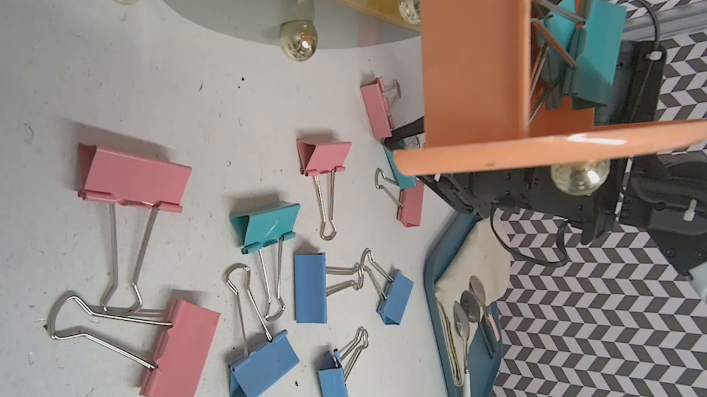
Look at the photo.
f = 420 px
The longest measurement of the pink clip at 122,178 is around two inches.
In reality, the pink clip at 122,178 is one inch wide.
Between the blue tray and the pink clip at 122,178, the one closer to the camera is the pink clip.
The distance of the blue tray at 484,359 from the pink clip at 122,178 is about twenty-seven inches.
